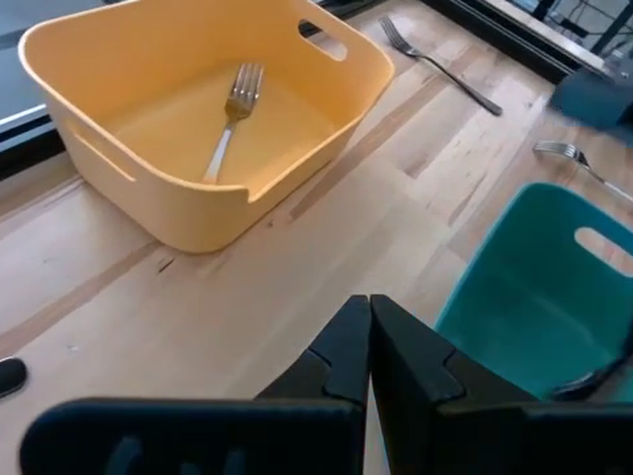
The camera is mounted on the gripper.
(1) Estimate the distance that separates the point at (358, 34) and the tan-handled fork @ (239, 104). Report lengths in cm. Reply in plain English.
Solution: Approximately 10.6 centimetres.
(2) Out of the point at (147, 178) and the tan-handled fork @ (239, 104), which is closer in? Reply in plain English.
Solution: The point at (147, 178), by the look of it.
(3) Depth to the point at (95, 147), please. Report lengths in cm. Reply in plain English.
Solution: It's about 21.8 centimetres away.
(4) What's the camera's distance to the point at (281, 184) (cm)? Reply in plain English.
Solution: 25.5 centimetres, roughly.
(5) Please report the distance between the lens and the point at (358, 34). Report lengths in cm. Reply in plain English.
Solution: That's 31.4 centimetres.
